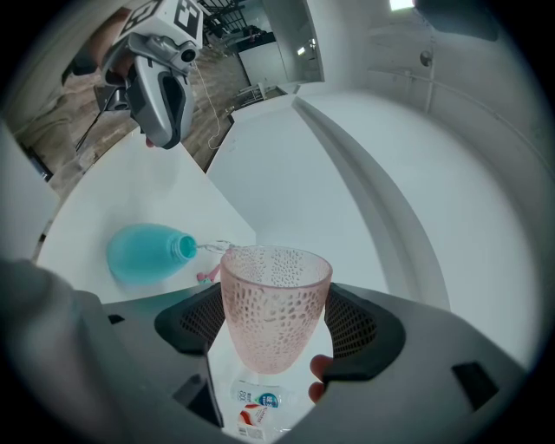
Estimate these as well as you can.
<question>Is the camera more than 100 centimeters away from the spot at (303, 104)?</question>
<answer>yep</answer>
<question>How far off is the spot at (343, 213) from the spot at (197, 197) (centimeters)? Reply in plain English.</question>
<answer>A straight line from the spot at (197, 197) to the spot at (343, 213) would be 69.2 centimeters long.</answer>
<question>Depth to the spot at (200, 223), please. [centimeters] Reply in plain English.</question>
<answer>The spot at (200, 223) lies at roughly 31.7 centimeters from the camera.</answer>
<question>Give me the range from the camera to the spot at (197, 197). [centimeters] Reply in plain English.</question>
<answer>The range from the camera to the spot at (197, 197) is 31.9 centimeters.</answer>
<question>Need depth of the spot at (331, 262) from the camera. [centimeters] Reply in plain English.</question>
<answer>The z-distance from the camera to the spot at (331, 262) is 56.8 centimeters.</answer>
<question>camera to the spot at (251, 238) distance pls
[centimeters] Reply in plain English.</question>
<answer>The spot at (251, 238) lies at roughly 61.3 centimeters from the camera.</answer>
